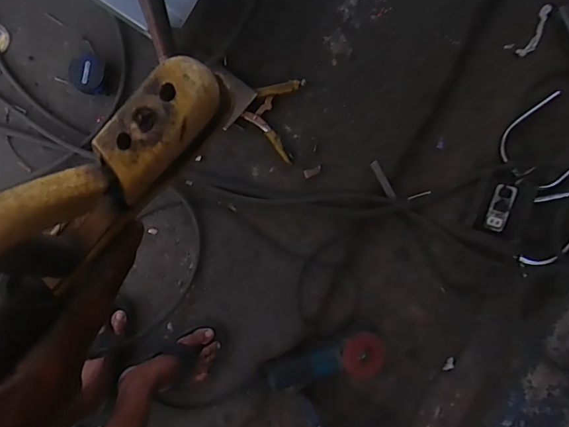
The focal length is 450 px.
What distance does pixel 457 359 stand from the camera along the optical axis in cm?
117.6

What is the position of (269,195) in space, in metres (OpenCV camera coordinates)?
(-0.034, -0.040, 1.004)

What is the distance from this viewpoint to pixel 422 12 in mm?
1009

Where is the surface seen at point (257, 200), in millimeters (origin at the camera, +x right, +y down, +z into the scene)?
(-61, -28, 1000)

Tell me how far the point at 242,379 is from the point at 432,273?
0.536 meters

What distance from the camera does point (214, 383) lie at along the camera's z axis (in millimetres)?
1007

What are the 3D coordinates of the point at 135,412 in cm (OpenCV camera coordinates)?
(-27.1, 36.3, 80.3)

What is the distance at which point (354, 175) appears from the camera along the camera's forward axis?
1029 millimetres

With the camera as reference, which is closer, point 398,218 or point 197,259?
point 197,259

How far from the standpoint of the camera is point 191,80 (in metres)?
0.159

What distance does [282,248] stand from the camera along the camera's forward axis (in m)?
1.031

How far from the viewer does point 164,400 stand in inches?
37.27

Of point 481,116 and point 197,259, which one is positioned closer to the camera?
point 197,259

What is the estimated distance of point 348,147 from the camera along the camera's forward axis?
1017 mm

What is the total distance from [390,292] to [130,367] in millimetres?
636

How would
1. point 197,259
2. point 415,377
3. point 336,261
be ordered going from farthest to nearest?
point 415,377 → point 336,261 → point 197,259

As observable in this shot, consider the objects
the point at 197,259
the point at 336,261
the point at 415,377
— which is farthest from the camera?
the point at 415,377

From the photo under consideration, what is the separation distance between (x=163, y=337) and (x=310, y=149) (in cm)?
52.7

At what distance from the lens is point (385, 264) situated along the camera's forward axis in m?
1.102

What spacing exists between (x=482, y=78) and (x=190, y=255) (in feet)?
2.588

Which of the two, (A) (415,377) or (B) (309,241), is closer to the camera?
(B) (309,241)

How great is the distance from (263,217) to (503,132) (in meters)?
0.599

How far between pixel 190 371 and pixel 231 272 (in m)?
0.227
